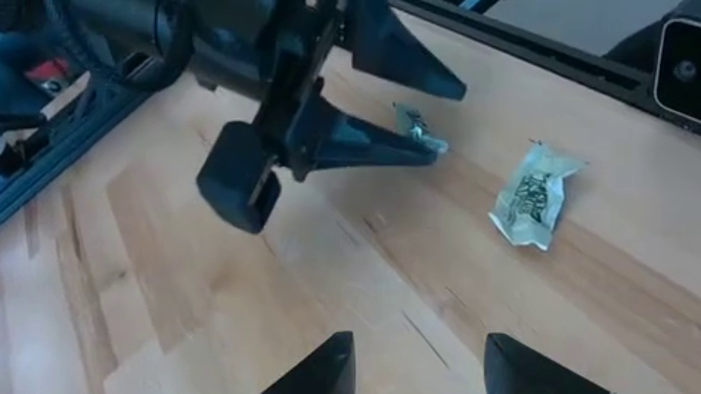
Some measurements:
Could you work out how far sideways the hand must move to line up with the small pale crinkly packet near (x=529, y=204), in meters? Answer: Right 0.060 meters
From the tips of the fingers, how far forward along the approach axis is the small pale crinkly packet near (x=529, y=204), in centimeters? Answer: 12.2 centimeters
